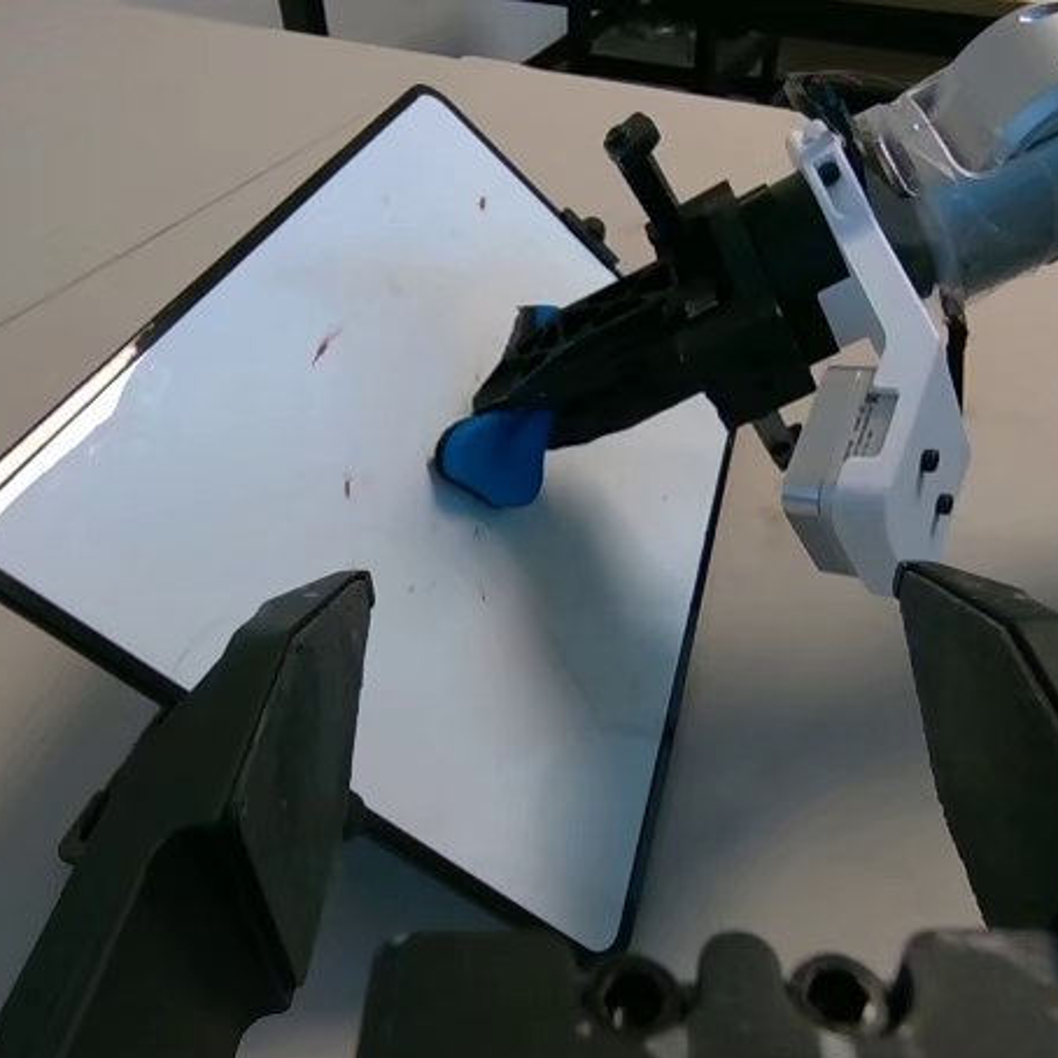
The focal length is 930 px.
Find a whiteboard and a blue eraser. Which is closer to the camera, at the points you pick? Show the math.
Whiteboard: pixel (243, 455), depth ≈ 25.3 cm
Blue eraser: pixel (490, 453), depth ≈ 30.5 cm
Compare the depths: 25.3 < 30.5
Answer: whiteboard
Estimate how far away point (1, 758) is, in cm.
29.6
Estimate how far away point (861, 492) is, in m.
0.212
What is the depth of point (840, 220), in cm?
24.2
